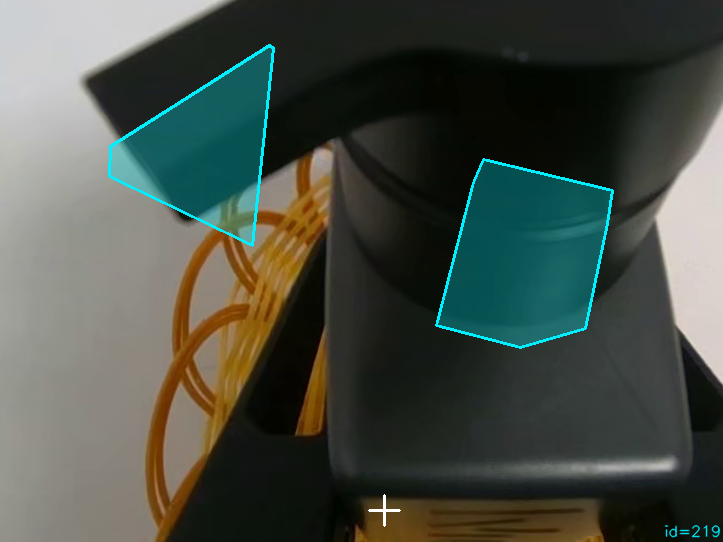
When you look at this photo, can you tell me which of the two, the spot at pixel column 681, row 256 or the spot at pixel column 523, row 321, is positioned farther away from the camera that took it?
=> The spot at pixel column 681, row 256
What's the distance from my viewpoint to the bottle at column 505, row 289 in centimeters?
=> 6.7cm
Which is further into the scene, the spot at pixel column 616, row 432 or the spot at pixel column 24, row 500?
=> The spot at pixel column 24, row 500
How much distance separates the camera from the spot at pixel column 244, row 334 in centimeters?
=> 17.2cm
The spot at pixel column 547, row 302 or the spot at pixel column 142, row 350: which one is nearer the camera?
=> The spot at pixel column 547, row 302
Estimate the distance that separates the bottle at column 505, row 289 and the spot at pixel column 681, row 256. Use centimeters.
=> 17.1cm
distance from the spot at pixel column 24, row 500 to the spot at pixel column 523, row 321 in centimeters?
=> 19.0cm
